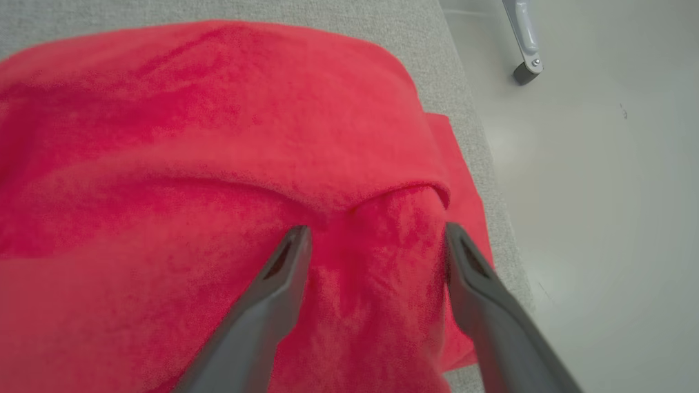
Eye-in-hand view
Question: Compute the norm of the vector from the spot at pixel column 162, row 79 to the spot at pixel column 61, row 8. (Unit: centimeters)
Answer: ~11.3 centimeters

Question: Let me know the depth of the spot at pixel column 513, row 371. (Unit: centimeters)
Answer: ~6.1 centimeters

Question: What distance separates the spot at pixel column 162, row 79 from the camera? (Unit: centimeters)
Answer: ~12.3 centimeters

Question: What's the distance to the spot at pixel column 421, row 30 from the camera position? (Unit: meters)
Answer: ~0.261 meters

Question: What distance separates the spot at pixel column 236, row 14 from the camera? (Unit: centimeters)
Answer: ~20.8 centimeters

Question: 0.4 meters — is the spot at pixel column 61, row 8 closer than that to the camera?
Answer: yep

